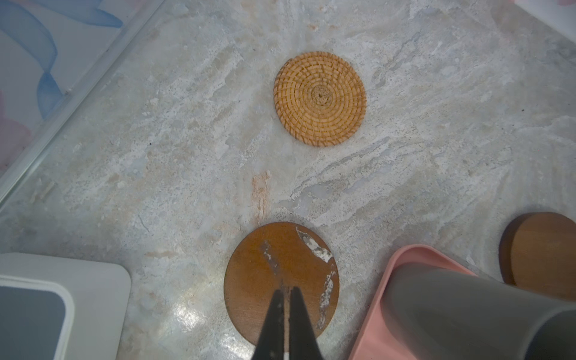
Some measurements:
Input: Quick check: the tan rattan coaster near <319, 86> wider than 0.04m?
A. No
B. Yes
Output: B
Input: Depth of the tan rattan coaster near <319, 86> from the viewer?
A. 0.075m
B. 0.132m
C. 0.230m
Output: C
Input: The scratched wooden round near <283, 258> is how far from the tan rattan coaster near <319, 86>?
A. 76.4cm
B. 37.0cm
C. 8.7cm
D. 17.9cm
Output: D
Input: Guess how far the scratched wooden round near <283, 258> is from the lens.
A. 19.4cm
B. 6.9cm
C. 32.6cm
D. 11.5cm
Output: A
